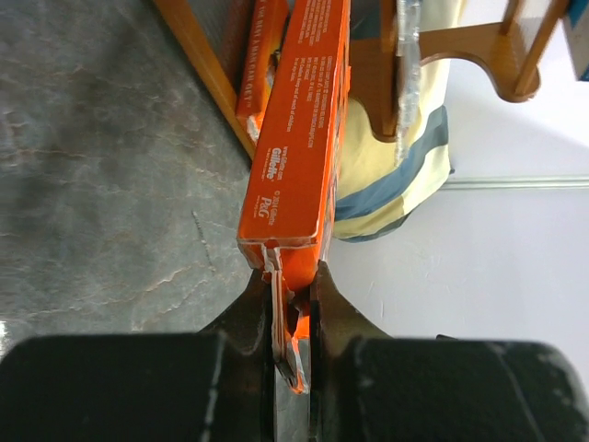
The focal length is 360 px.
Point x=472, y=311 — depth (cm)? 95.3
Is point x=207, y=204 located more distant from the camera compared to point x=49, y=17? yes
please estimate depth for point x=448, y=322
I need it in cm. 95.3
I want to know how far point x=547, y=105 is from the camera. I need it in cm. 73.4
